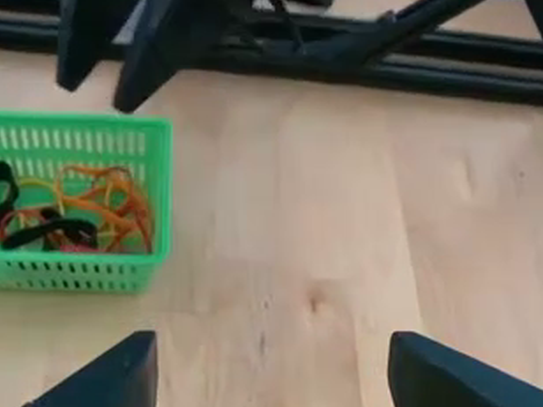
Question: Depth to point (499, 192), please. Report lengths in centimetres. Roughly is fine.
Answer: 47

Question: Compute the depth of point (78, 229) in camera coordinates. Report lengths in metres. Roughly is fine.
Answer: 0.35

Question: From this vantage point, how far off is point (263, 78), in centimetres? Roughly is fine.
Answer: 51

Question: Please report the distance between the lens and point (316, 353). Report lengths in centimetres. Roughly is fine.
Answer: 35

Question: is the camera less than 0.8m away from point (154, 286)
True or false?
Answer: True

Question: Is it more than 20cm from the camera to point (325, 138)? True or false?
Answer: True

